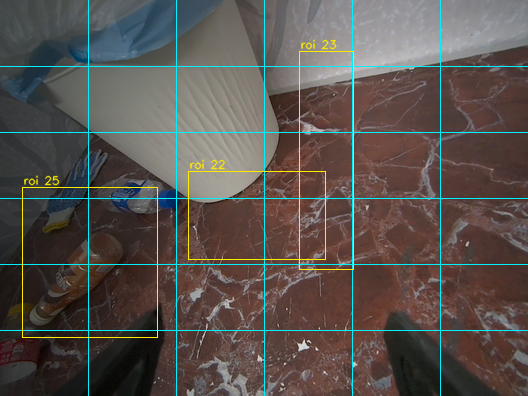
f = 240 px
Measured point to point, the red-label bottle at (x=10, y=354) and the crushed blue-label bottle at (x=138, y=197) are 256 mm apart.
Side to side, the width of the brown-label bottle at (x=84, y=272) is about 54 mm.
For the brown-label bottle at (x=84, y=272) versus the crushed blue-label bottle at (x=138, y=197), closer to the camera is the brown-label bottle.
